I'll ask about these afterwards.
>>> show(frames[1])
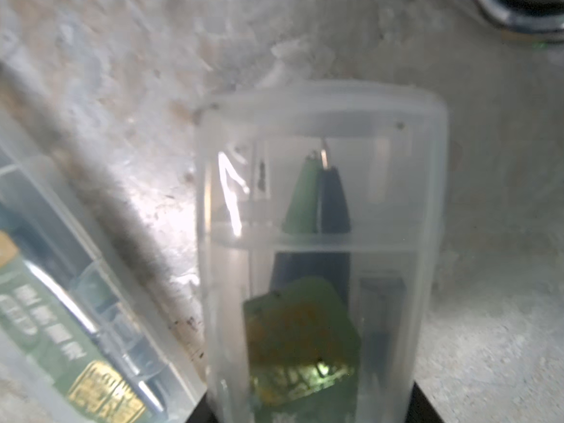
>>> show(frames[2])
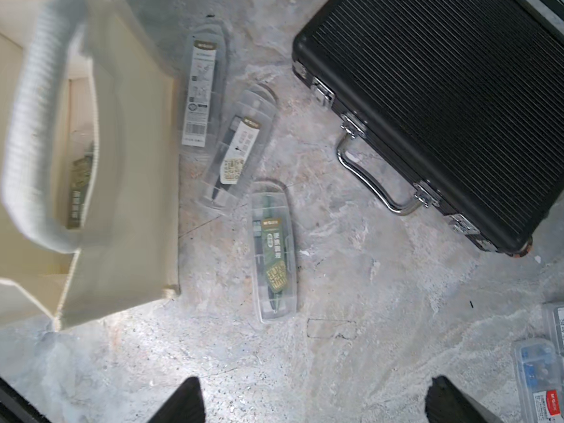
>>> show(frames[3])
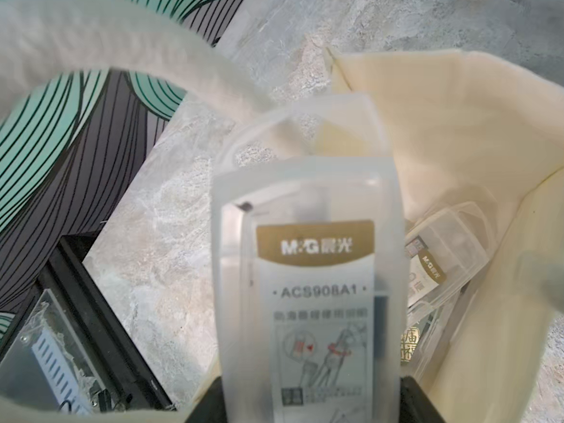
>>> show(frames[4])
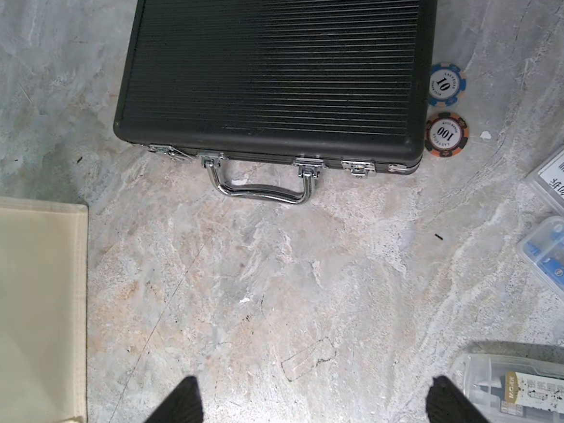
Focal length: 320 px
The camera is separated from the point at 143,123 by 13 inches.
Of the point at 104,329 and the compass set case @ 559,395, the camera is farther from the point at 104,329.
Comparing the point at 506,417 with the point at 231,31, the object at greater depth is the point at 231,31.
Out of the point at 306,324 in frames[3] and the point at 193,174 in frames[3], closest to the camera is the point at 306,324 in frames[3].
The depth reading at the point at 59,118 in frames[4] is 18 inches.
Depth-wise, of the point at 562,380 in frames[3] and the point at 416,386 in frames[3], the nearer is the point at 416,386 in frames[3].
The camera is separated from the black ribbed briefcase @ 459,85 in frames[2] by 13 inches.
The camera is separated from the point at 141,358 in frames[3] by 15 inches.
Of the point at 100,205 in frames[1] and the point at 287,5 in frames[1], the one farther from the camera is the point at 100,205 in frames[1].
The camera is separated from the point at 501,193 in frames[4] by 11 inches.
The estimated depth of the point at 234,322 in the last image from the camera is 13 inches.
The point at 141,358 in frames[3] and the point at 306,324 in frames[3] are 15 inches apart.
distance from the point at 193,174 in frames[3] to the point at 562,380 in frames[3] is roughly 15 inches
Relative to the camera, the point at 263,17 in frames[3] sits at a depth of 15 inches.
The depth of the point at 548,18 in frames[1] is 3 inches.
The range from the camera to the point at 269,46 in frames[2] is 15 inches.
